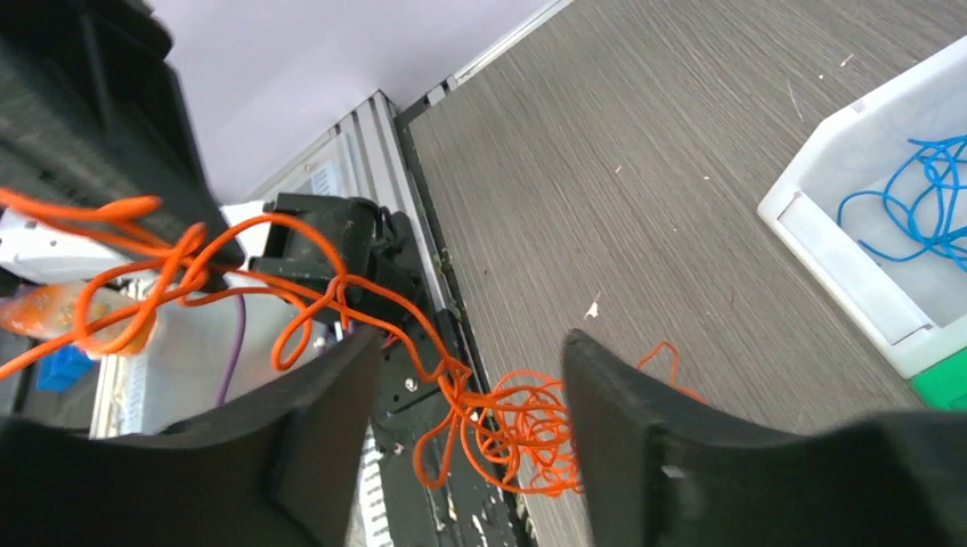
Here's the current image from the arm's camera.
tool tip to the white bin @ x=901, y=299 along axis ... 6 centimetres
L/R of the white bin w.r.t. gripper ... right
